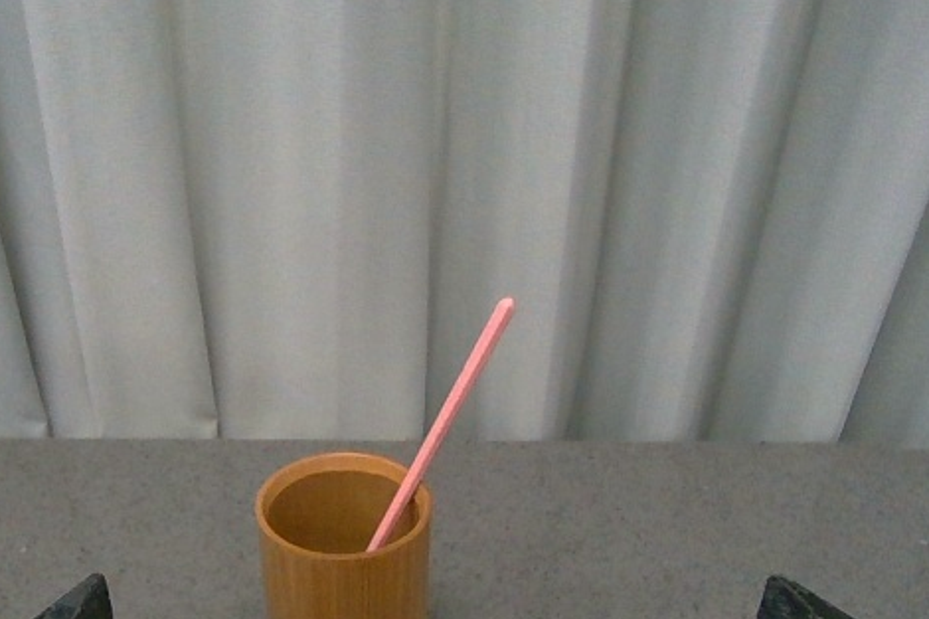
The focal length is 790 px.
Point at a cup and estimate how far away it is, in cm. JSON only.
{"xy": [346, 608], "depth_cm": 34.8}
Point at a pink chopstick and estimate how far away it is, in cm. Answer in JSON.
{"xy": [479, 358], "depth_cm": 35.9}
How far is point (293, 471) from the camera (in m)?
0.390
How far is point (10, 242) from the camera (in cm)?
59.3
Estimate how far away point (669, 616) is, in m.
0.481
